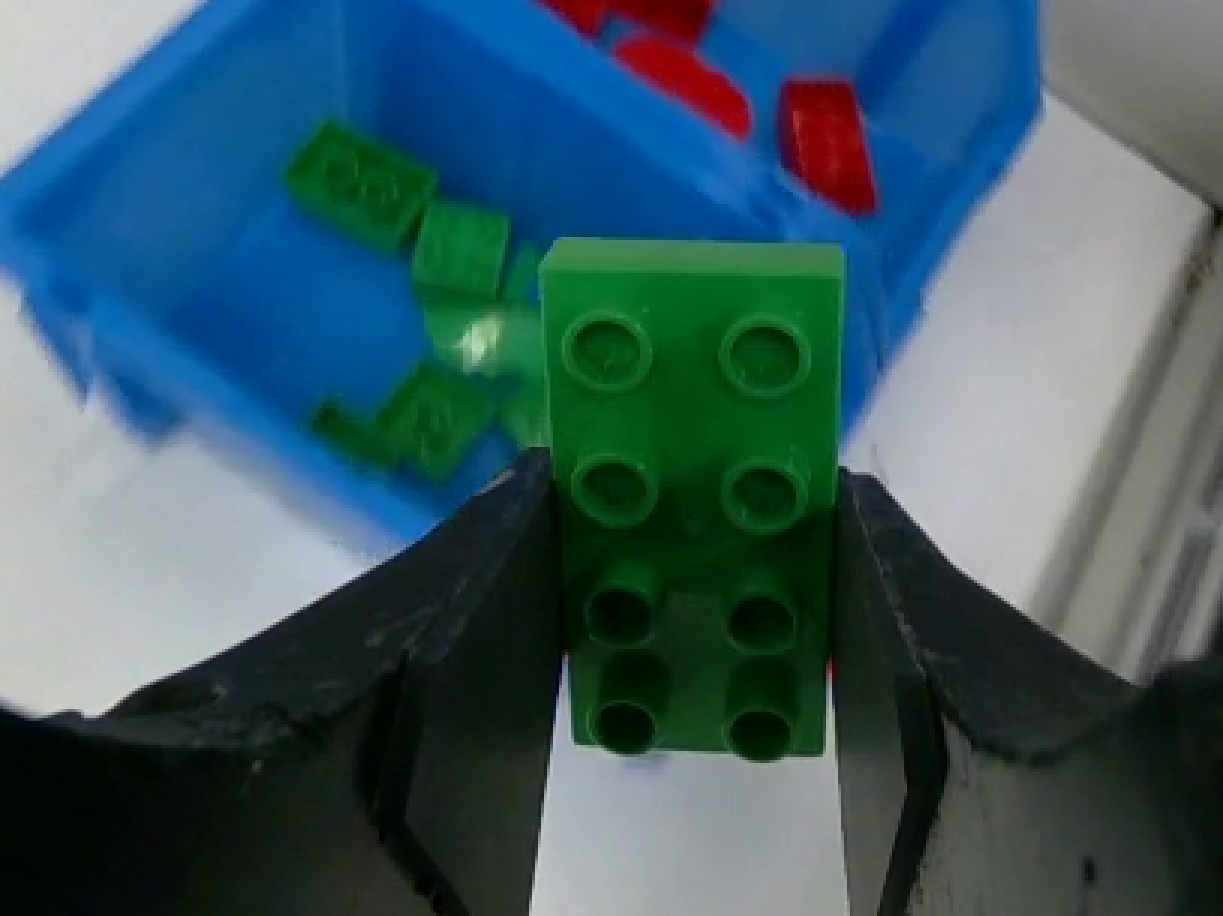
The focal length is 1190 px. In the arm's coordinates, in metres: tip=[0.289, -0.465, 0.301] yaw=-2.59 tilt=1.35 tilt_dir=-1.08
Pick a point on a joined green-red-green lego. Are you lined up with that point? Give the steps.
Joined green-red-green lego: pixel (689, 349)
Spot straight below the gripper: (697, 490)
Gap right in the image ≈ -0.009 m
Gap up in the image ≈ 0.003 m
Image right, in the arm's axes = (cos(yaw), sin(yaw)) = (cos(-2.59), sin(-2.59)) = (-0.852, -0.524)
Image up, in the arm's axes = (-sin(yaw), cos(yaw)) = (0.524, -0.852)
Move = gap right × image right + gap up × image up = -0.009 × (-0.852, -0.524) + 0.003 × (0.524, -0.852) = (0.009, 0.002) m
New position = tip + move = (0.289, -0.465) + (0.009, 0.002) = (0.298, -0.463) m
Length of the move = √(0.009² + 0.002²) = 0.009 m
Lined up (within 0.02 m)? 0.009 < 0.02, so yes
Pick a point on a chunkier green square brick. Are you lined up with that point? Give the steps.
Chunkier green square brick: pixel (368, 190)
Spot straight below the gripper: (697, 490)
Gap right in the image ≈ -0.067 m
Gap up in the image ≈ 0.191 m
Image right, in the arm's axes = (cos(yaw), sin(yaw)) = (cos(-2.59), sin(-2.59)) = (-0.852, -0.524)
Image up, in the arm's axes = (-sin(yaw), cos(yaw)) = (0.524, -0.852)
Move = gap right × image right + gap up × image up = -0.067 × (-0.852, -0.524) + 0.191 × (0.524, -0.852) = (0.157, -0.128) m
New position = tip + move = (0.289, -0.465) + (0.157, -0.128) = (0.446, -0.593) m
Length of the move = √(0.157² + (-0.128)²) = 0.203 m
Lined up (within 0.02 m)? 0.203 ≥ 0.02, so no
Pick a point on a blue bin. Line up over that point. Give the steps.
Blue bin: pixel (187, 295)
Spot straight below the gripper: (697, 490)
Gap right in the image ≈ -0.122 m
Gap up in the image ≈ 0.149 m
Image right, in the arm's axes = (cos(yaw), sin(yaw)) = (cos(-2.59), sin(-2.59)) = (-0.852, -0.524)
Image up, in the arm's axes = (-sin(yaw), cos(yaw)) = (0.524, -0.852)
Move = gap right × image right + gap up × image up = -0.122 × (-0.852, -0.524) + 0.149 × (0.524, -0.852) = (0.182, -0.063) m
New position = tip + move = (0.289, -0.465) + (0.182, -0.063) = (0.471, -0.528) m
Length of the move = √(0.182² + (-0.063)²) = 0.193 m
Lined up already (within 0.02 m)? 0.193 ≥ 0.02, so no
